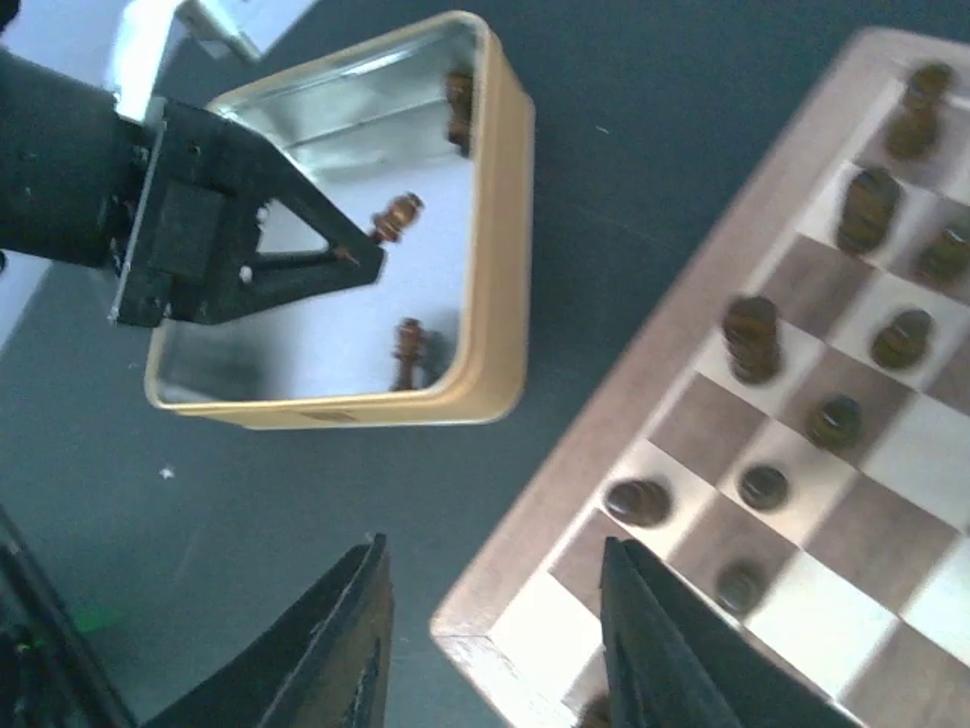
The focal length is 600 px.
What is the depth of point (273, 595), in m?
0.30
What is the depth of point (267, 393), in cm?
33.8
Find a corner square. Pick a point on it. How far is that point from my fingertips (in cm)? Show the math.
Where the fingertips would meet: at (496, 572), depth ≈ 9.6 cm
Corner square: at (708, 425), depth ≈ 20.8 cm
Forward = object depth − fingertip depth = 20.8 − 9.6 = 11.2 cm
Right of the fingertips ≈ 7.8 cm
Down from the fingertips ≈ -1.2 cm
Distance = √(forward² + right² + down²) = √(11.2² + 7.8² + (-1.2)²) = 13.7 cm
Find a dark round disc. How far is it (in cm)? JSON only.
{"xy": [763, 486], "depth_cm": 17.2}
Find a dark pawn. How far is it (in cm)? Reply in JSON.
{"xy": [901, 345], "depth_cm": 17.2}
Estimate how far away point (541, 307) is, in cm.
27.6
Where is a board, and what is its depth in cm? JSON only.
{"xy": [864, 552], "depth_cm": 17.8}
